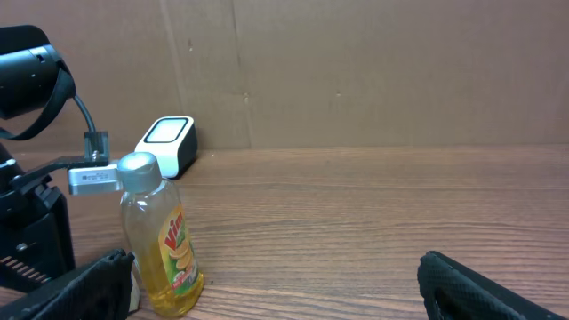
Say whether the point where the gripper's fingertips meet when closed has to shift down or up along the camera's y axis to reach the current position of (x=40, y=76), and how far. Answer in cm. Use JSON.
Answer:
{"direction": "up", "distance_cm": 10.5}

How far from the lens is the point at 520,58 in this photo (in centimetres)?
50.6

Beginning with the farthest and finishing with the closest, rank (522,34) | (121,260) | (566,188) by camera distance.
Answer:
(522,34)
(566,188)
(121,260)

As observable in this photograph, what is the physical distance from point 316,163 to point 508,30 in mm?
403

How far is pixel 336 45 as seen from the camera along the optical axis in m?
0.542

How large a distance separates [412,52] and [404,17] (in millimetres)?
63

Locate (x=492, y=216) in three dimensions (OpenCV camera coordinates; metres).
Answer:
(0.284, 0.077, 0.384)

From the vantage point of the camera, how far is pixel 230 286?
0.314 meters

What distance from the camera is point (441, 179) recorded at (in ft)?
1.569

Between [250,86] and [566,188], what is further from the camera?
[250,86]

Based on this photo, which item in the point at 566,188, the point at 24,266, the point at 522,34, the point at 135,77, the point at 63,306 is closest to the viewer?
the point at 63,306

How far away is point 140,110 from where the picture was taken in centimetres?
66.1

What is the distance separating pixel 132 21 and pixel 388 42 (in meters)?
0.506

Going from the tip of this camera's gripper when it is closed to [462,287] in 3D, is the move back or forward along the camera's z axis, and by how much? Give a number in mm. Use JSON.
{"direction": "back", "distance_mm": 22}

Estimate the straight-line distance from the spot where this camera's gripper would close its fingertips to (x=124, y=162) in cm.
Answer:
19.2

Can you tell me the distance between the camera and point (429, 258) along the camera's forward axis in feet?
0.293

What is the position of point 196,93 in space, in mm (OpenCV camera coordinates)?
(-186, -141, 622)

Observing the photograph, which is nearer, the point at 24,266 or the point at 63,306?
the point at 63,306

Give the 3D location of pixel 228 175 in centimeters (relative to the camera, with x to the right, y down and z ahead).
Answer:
(-10.0, 3.2, 54.6)

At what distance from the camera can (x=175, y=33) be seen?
57.5cm

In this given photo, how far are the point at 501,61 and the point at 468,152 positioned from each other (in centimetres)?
17.1

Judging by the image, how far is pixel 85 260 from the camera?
368 mm

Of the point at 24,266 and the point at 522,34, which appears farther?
the point at 522,34

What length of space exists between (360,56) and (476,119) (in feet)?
0.853

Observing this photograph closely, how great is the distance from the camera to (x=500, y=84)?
20.79 inches

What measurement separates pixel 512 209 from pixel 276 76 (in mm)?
447

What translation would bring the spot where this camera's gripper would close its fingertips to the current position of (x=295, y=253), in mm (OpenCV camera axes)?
(17, 81, 256)
